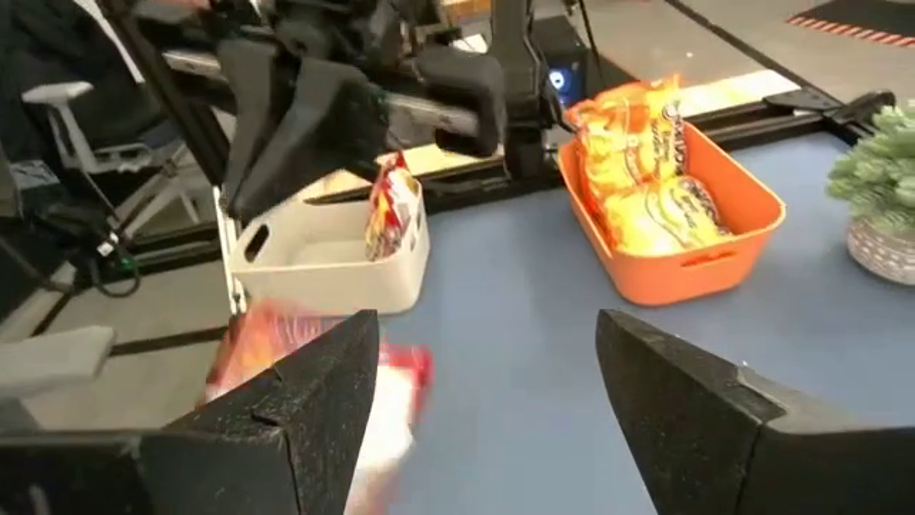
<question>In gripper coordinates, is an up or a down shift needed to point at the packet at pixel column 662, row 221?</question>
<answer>down</answer>
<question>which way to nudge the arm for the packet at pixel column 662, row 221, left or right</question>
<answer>right</answer>
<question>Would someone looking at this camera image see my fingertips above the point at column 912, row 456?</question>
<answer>yes</answer>
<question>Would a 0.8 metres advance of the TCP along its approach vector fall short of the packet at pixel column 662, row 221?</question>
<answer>no</answer>
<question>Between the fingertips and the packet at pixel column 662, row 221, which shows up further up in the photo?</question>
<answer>the packet at pixel column 662, row 221</answer>
